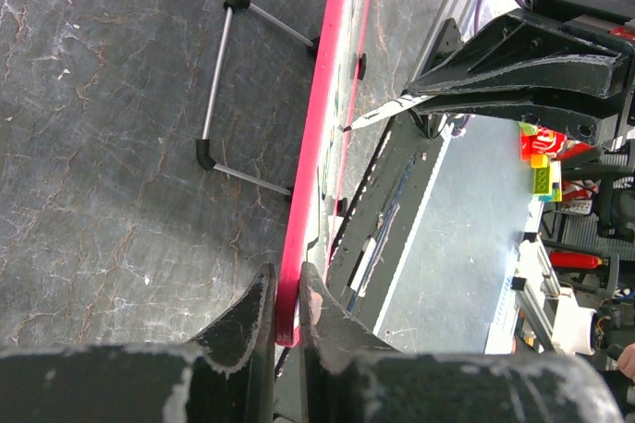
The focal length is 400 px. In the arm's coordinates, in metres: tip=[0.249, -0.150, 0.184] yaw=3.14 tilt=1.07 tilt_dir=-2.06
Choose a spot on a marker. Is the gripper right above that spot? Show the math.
Marker: at (409, 101)
Going straight down, the gripper lands at: (124, 251)
Gap right in the picture ≈ 0.158 m
Gap up in the picture ≈ 0.108 m
Picture right, in the arm's axes = (cos(yaw), sin(yaw)) = (cos(3.14), sin(3.14)) = (-1.000, 0.002)
Picture up, in the arm's axes = (-sin(yaw), cos(yaw)) = (-0.002, -1.000)
Move = gap right × picture right + gap up × picture up = 0.158 × (-1.000, 0.002) + 0.108 × (-0.002, -1.000) = (-0.158, -0.108) m
Goal = tip + move = (0.249, -0.150) + (-0.158, -0.108) = (0.091, -0.258) m
Length of the move = √((-0.158)² + (-0.108)²) = 0.191 m
Lined up (within 0.02 m)? 0.191 ≥ 0.02, so no
